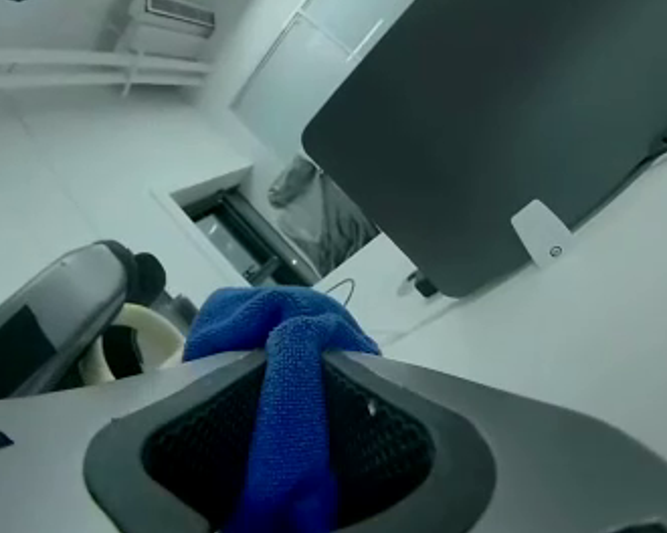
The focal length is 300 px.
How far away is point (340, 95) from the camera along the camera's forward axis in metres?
0.249

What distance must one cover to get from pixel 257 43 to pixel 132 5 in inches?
45.55

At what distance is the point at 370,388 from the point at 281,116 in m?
2.862

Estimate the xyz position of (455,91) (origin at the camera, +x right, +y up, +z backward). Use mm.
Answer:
(107, 142, -223)

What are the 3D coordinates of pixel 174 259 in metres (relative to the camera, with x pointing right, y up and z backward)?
(-0.942, 0.016, -1.685)

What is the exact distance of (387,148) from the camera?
0.263 metres

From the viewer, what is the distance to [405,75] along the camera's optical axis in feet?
0.743

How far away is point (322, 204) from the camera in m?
1.421

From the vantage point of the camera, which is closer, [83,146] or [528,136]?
[528,136]

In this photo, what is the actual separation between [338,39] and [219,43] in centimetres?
123.1

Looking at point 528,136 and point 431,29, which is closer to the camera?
point 431,29

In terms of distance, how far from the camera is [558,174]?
233 millimetres

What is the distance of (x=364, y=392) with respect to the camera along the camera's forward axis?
0.085 meters

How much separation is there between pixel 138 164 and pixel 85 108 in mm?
677

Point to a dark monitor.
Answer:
(564, 31)

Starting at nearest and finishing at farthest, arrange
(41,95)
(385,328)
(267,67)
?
(385,328)
(41,95)
(267,67)

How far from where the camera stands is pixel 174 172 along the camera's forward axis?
201.8 cm

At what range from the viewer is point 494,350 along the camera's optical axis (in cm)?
25.4

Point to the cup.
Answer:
(140, 340)

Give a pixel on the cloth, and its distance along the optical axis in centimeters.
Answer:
[286,467], 8.4 centimeters
